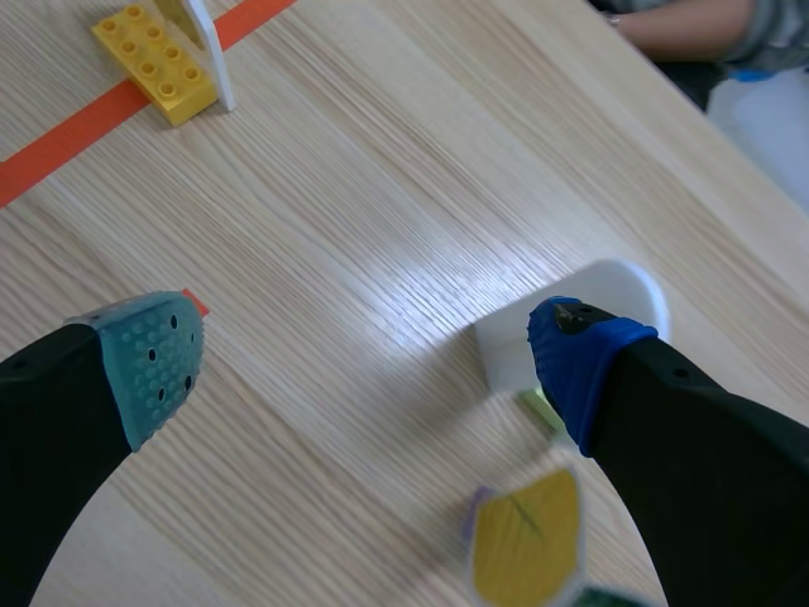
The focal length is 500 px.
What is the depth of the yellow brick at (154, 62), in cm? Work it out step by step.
Physical span: about 3.2 cm
Edge pixels: (134, 81), (176, 43)
Span in pixels = sqrt((176 - 134)^2 + (81 - 43)^2) = 57 px
Distance = focal length * physical span / span in pixels = 500 * 3.2 / 57 = 28.1 cm
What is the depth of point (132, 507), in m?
0.248
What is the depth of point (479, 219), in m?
0.334
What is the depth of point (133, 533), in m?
0.246
